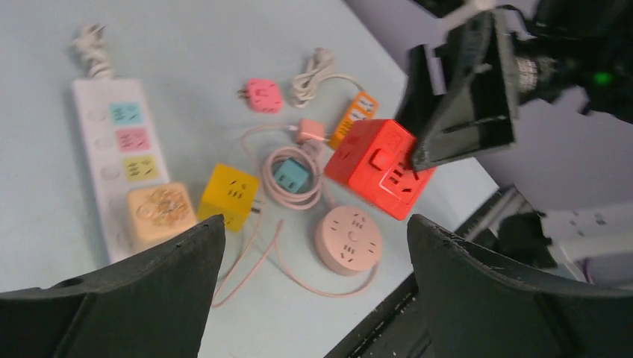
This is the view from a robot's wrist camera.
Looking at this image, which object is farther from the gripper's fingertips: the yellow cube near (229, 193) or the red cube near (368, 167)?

The yellow cube

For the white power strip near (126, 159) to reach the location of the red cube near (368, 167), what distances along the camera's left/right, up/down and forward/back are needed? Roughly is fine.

Right: 10 inches, down: 1 inch, back: 6 inches

